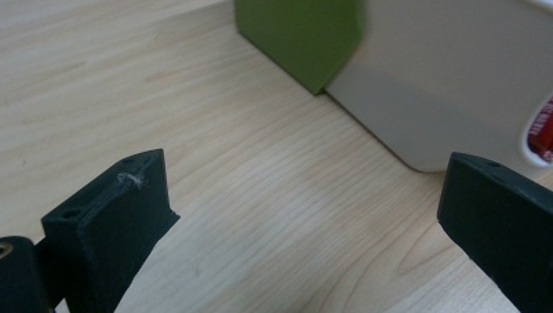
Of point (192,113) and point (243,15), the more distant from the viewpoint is point (243,15).
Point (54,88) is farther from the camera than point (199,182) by 49 millimetres.
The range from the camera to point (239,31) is 292 millimetres.
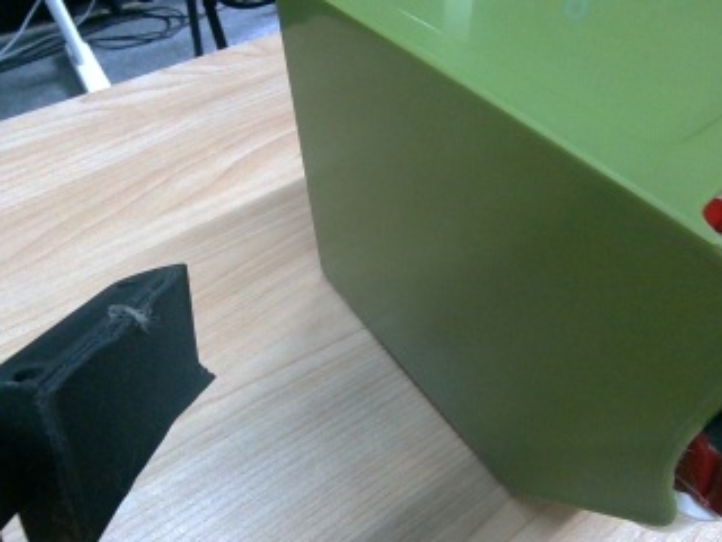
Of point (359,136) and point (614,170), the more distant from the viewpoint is point (359,136).
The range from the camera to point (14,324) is 216 millimetres.
